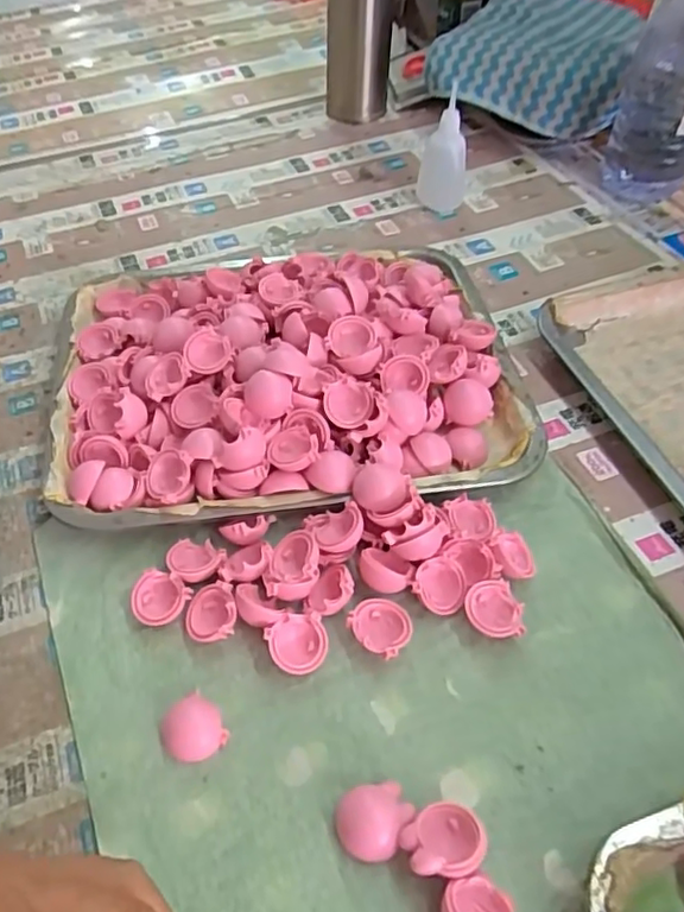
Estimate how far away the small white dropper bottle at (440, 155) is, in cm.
59.6
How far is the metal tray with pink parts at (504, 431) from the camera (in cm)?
46.2
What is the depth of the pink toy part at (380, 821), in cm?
30.1
